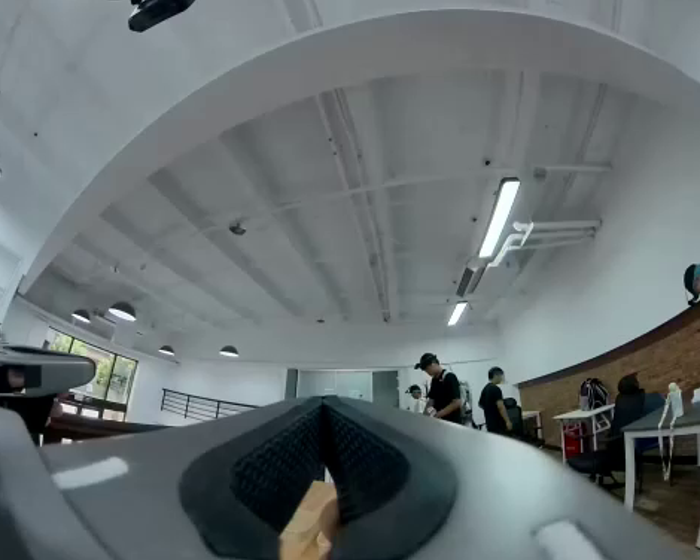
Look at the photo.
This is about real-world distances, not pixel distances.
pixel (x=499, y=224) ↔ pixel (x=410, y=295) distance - 2.80 meters
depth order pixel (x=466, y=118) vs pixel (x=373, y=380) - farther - Pixel (x=373, y=380)
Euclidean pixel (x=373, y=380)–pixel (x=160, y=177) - 6.64 meters
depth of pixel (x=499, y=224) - 2.14 meters
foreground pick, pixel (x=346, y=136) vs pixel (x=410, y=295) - Pixel (x=346, y=136)
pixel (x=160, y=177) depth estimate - 2.16 meters
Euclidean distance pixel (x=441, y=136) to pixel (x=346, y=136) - 0.93 meters
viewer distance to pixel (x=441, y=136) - 1.94 meters
